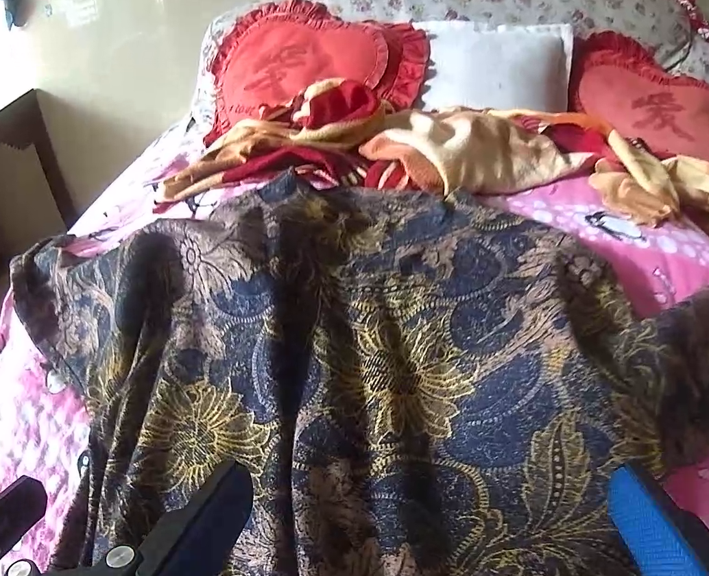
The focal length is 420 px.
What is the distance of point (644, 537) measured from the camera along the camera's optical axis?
68mm

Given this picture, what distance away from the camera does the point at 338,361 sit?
0.249 meters

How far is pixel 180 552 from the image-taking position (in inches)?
2.72

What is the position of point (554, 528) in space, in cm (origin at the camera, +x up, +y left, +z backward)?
(-11.7, -9.5, -16.6)

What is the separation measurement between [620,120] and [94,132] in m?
1.644

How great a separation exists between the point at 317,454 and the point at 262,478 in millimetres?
36

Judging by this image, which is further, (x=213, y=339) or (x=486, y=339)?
(x=213, y=339)

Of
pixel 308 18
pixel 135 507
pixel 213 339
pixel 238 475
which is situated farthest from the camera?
pixel 308 18

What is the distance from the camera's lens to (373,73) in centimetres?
64.6

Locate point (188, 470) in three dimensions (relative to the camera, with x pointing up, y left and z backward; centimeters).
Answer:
(-10.4, 10.4, -22.5)

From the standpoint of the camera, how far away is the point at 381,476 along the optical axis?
20.8 cm

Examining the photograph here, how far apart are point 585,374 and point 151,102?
4.940 ft

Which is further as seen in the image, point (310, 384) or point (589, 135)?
point (589, 135)

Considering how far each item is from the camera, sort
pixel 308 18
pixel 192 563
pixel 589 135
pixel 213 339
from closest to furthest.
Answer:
pixel 192 563 → pixel 213 339 → pixel 589 135 → pixel 308 18

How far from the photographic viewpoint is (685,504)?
0.160m

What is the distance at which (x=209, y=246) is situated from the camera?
28.3cm

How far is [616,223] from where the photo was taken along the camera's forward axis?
30.3 cm

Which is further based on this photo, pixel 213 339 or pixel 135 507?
pixel 213 339

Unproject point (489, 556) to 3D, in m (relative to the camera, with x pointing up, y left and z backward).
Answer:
(-0.135, -0.065, -0.174)

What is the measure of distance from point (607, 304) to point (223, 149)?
37.0 centimetres

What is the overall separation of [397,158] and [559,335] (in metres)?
0.221

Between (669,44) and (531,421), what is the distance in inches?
37.65

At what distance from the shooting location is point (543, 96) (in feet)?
2.113
